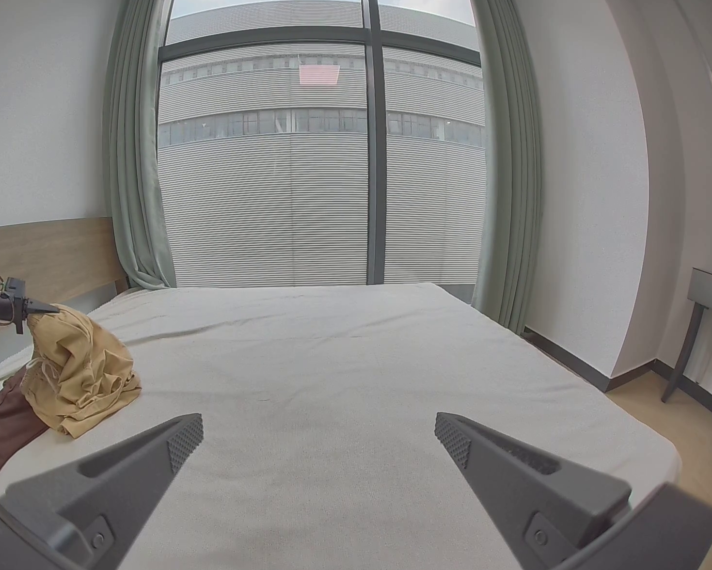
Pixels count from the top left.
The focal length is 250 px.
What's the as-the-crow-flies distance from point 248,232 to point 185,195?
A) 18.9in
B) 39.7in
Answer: A
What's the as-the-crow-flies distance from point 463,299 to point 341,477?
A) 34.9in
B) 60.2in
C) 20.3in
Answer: B
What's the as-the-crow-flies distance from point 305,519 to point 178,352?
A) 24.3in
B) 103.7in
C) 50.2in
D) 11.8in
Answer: A
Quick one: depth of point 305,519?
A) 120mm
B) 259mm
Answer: B
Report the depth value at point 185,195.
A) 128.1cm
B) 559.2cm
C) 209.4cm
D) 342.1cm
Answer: A
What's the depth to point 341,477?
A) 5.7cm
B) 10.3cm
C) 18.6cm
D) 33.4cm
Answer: D
